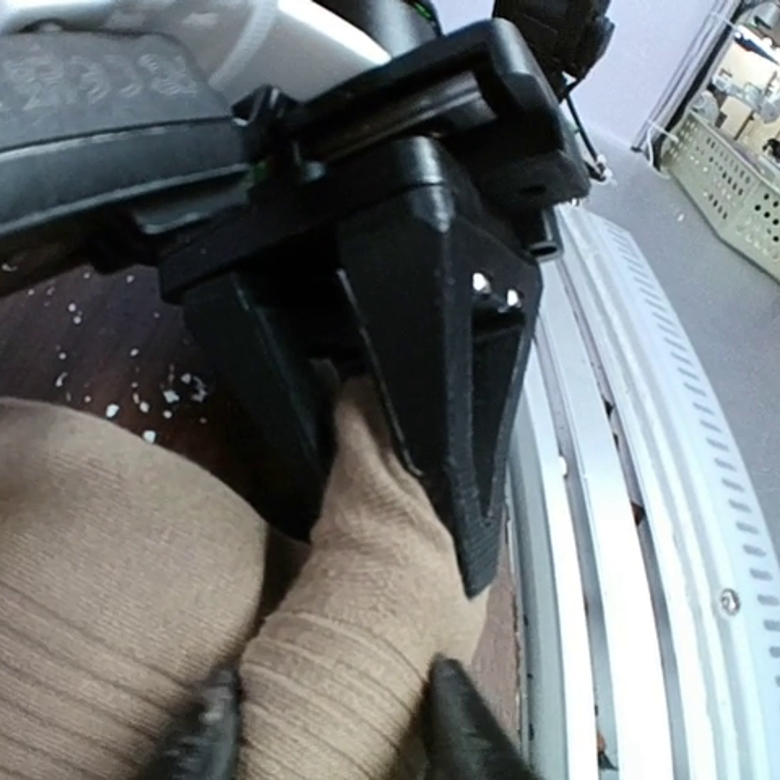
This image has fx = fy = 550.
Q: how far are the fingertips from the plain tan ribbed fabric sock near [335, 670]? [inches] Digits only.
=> 0.6
